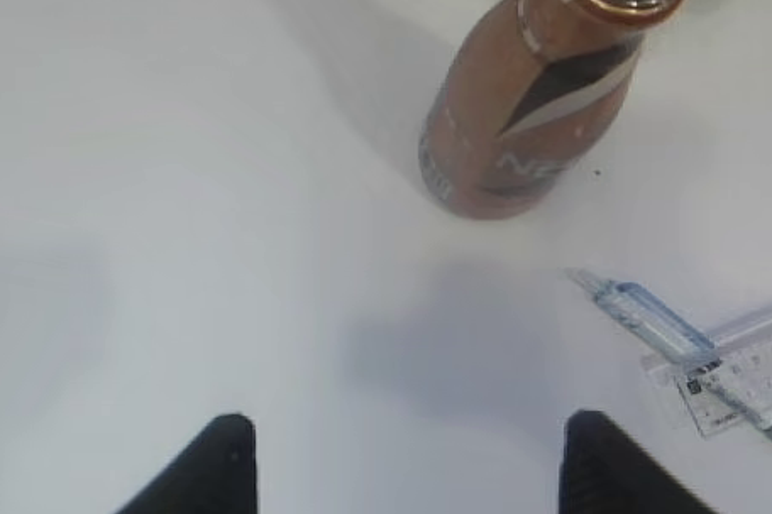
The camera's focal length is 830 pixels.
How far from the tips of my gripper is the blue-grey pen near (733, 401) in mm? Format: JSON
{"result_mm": 245}

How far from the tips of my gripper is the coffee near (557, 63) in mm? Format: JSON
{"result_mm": 153}

